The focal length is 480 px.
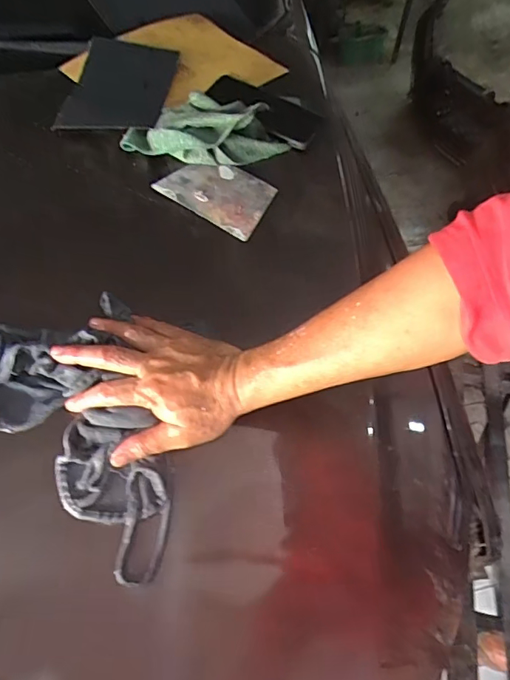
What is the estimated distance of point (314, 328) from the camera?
398mm

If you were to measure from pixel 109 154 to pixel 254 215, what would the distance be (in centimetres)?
24.3

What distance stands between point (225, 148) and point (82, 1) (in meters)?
0.55

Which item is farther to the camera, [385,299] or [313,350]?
[313,350]

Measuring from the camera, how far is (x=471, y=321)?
0.32 metres

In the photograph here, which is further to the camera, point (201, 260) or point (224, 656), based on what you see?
point (201, 260)

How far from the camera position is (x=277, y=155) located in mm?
696

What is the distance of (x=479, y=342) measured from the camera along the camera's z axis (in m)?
0.33

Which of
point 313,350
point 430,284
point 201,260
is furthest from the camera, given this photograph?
point 201,260

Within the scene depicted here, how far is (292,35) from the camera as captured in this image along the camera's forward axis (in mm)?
1047

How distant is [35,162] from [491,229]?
0.59 meters

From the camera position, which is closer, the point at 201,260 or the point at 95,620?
the point at 95,620

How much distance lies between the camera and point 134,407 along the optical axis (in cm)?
43.6

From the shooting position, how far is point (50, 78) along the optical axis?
0.91 metres

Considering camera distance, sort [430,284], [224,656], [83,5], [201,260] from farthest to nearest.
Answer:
1. [83,5]
2. [201,260]
3. [224,656]
4. [430,284]

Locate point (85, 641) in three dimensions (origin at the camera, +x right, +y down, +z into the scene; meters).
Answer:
(-0.138, 0.245, 0.391)

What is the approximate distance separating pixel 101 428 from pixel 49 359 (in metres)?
0.09

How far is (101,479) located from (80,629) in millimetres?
118

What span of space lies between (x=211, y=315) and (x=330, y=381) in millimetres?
331

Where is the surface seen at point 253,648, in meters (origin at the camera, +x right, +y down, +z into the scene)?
(-0.002, 0.381, 0.595)

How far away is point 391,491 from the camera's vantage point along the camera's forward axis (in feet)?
2.17

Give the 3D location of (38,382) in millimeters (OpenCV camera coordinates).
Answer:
(-211, 41, 470)

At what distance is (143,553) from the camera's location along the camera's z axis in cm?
41.1
